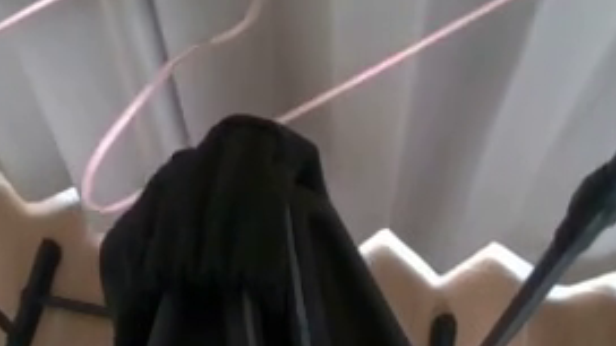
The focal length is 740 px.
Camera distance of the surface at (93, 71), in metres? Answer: It's about 1.006m away.
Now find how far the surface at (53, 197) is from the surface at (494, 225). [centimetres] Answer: Straight line: 85.5cm.
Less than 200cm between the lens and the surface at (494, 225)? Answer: Yes
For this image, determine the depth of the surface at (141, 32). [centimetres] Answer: Close to 85.4cm.
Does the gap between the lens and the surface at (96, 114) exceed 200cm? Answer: No
